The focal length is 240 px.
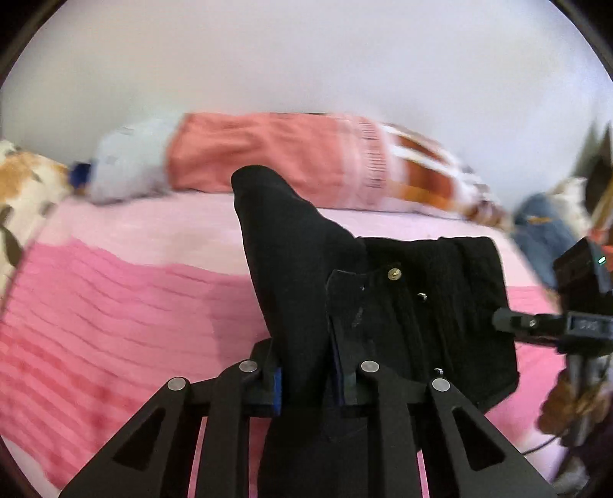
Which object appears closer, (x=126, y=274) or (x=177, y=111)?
(x=126, y=274)

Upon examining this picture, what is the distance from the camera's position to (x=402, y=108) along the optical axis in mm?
405

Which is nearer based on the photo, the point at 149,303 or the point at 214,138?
the point at 149,303

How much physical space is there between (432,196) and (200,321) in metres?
0.431

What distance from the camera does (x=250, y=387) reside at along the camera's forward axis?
2.74 inches

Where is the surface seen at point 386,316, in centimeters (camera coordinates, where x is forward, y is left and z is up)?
(15.0, -5.3, -3.8)

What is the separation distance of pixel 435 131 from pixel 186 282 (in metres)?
0.593

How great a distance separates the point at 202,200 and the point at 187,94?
0.232m

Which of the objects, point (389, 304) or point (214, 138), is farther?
point (214, 138)

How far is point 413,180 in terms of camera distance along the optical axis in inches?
14.28

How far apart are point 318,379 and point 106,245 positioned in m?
0.284

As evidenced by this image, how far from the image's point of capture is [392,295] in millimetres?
156

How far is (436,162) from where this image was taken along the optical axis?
1.241ft

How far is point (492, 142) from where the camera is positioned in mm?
472

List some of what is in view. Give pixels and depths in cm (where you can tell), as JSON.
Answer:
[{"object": "folded black pants", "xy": [420, 307], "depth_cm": 15.6}, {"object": "floral cushion", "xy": [18, 192]}, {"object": "pink checked bedspread", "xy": [114, 314], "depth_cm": 16.7}]

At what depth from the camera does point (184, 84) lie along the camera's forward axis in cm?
29.8

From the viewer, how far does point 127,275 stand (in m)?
0.199

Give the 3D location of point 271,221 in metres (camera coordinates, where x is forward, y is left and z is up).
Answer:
(0.112, 0.017, 0.018)
